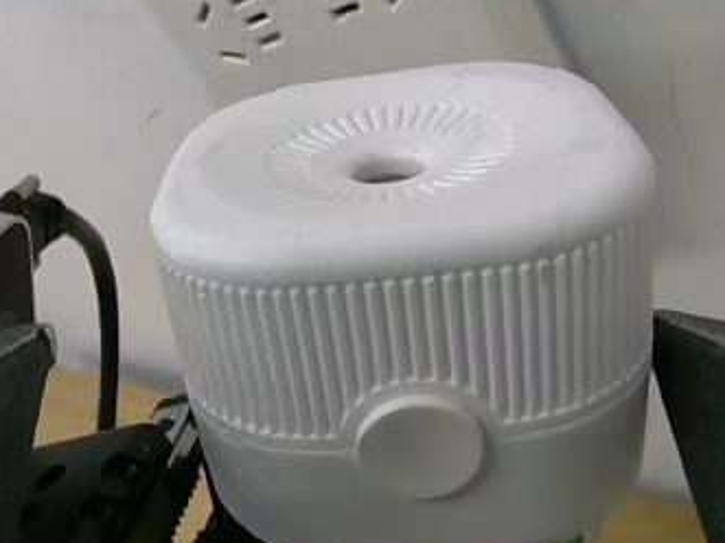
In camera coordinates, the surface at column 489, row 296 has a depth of 8.3 cm.
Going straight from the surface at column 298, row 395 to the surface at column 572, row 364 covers 2.7 cm.
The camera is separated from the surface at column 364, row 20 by 20.8 cm.
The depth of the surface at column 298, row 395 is 8.8 cm.
